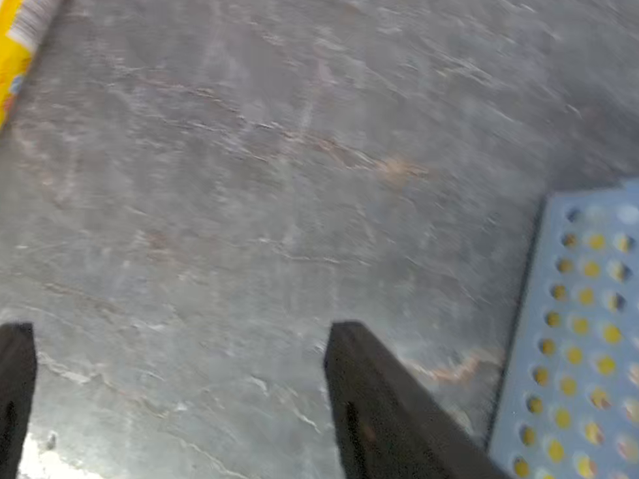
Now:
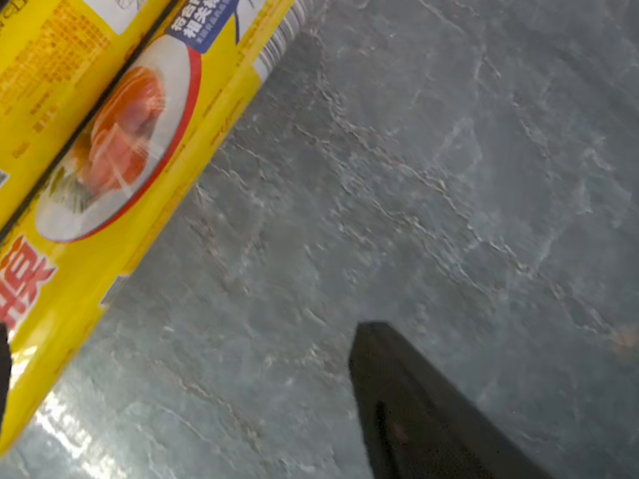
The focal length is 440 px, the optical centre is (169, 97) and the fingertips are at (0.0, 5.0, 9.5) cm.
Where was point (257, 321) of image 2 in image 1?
[90, 225]
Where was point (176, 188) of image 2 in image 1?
out of view
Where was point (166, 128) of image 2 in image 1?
out of view
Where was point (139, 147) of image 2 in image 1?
out of view
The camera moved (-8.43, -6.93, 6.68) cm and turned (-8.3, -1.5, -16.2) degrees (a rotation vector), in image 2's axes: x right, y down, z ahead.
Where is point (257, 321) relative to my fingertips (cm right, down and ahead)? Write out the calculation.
In image 1: (90, 225)
Lens distortion: small
Without the rotation = (90, 225) rotated by (8.3, 1.5, 16.2) degrees = (81, 134)
Disparity in y = 134 - 321 = -187 px
Pixels from centre = 134 - 97 = 37 px
Depth = (focal length × move down - pixels from centre × move ahead) / disparity = (440 × (-6.93) - 37 × 6.68) / (-187) = (-3049.2 - 247.16) / (-187) = -3296.36 / (-187) = 17.6 cm
Right of the camera ≈ 3.5 cm
Down from the camera ≈ 8.4 cm
Offset = (right, down, depth) - fingertips = (3.5, 8.4, 17.6) - (0.0, 5.0, 9.5) = (3.5, 3.4, 8.1) cm
Between the fingers? no
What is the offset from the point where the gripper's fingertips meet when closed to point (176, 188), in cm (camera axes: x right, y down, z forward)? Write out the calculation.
In image 1: out of view, so can't triangulate
Depth by eye ≈ 14.0 cm
Right of the camera ≈ 0.2 cm
Down from the camera ≈ 2.7 cm
Offset = (right, down, depth) - fingertips = (0.2, 2.7, 14.0) - (0.0, 5.0, 9.5) = (0.2, -2.3, 4.5) cm
Between the fingers? no
